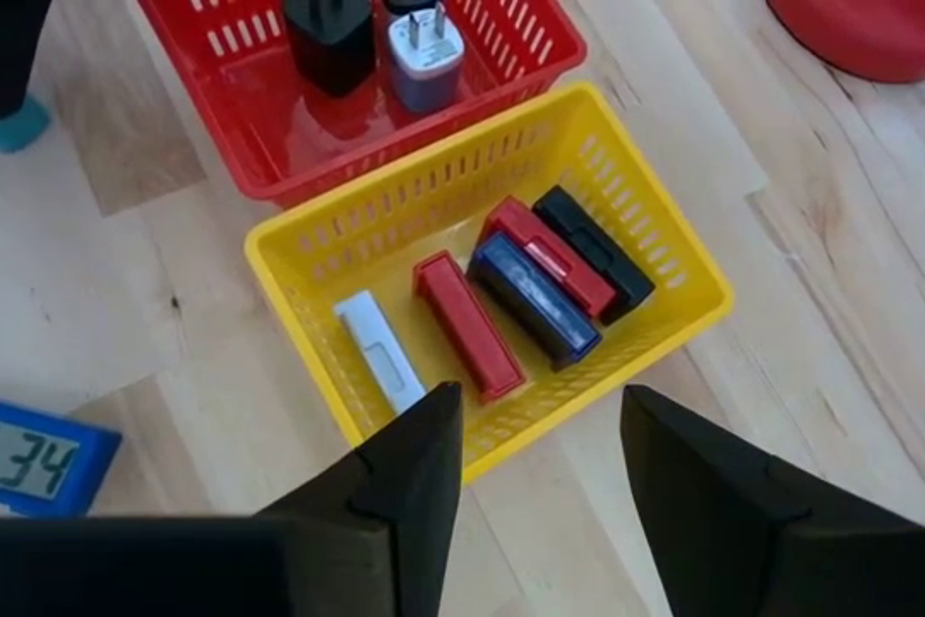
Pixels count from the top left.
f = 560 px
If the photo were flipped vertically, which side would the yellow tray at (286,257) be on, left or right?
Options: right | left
left
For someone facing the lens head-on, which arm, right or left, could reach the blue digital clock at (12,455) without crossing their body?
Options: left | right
right
